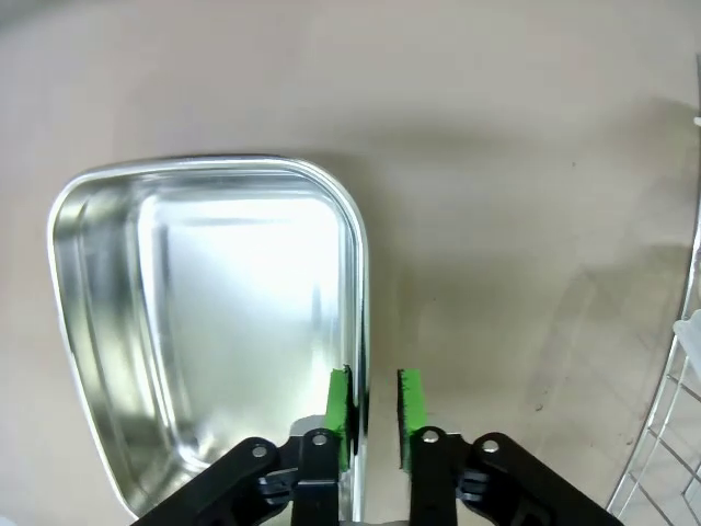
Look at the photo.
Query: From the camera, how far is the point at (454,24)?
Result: 0.136 meters
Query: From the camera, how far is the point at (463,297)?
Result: 0.165 meters
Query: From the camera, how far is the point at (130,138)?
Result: 0.179 meters
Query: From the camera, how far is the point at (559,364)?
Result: 0.163 meters
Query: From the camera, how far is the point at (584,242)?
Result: 0.148 meters
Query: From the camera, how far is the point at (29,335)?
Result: 0.240 meters
